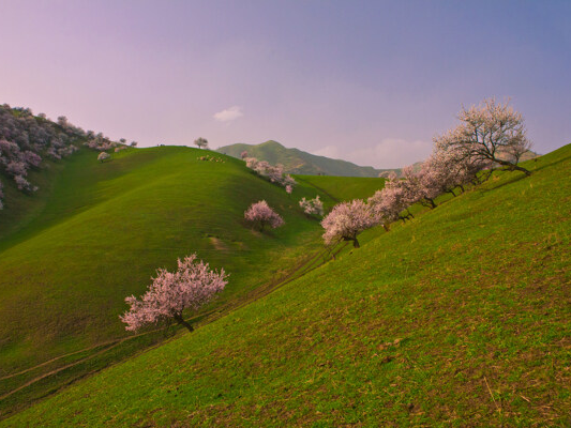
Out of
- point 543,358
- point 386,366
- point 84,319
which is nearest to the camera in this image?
point 543,358

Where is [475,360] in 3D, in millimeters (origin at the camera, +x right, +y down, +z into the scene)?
(5317, 4122, 8457)

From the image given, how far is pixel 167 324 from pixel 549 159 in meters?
54.9

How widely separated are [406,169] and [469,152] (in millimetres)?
27473

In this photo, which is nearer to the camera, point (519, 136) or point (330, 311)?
point (330, 311)

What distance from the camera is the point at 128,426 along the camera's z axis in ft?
38.8

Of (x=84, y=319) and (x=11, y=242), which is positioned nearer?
(x=84, y=319)

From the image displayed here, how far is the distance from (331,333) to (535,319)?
7082 mm

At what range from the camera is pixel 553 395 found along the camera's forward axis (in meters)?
6.59

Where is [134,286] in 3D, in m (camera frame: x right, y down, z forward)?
(-22.70, 10.88, 42.82)

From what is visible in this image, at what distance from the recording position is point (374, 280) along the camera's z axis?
17.6 m

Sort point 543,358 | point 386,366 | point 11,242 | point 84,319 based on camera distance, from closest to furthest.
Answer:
point 543,358 < point 386,366 < point 84,319 < point 11,242

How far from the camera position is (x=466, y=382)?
25.7 ft

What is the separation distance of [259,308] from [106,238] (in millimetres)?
45210

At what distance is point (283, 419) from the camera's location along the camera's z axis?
877 centimetres

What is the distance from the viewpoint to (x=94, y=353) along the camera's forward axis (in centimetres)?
3256

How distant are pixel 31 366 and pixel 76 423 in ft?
76.5

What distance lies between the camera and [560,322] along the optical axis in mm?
8767

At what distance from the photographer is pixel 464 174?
44.5 meters

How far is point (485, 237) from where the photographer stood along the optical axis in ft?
57.7

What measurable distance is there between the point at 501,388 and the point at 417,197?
46.1m

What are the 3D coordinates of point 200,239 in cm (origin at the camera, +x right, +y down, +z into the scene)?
(-1767, 528, 5997)

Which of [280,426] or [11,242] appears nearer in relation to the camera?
[280,426]
